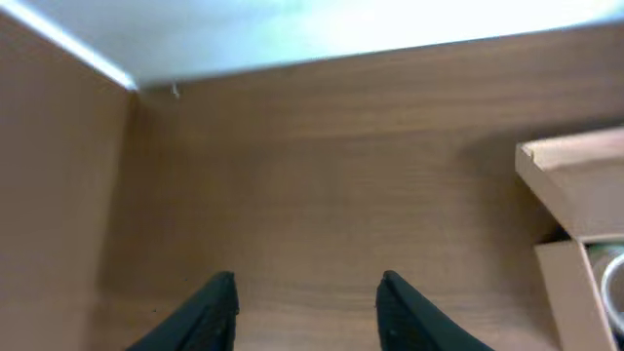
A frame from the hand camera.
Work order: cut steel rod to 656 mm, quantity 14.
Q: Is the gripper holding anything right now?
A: No, the gripper's jaws are open with nothing between them.
Q: Judge whether the container at pixel (575, 180) lies more than 15 cm away from the camera. Write 1 for yes and 0 for no.
A: 1
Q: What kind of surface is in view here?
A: A brown, wood-like surface
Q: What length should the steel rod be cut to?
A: The steel rod should be cut to 656 mm.
Q: What distance is the surface at (149, 26) from the camera at? I need it in centimeters.
A: 51.1 cm
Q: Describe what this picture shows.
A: Two dark gripper fingers reach over a brown, wood-like surface, with an open cardboard-coloured box holding something round and pale at the right and a pale bluish-white area along the top.
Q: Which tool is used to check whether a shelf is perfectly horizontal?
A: A spirit level
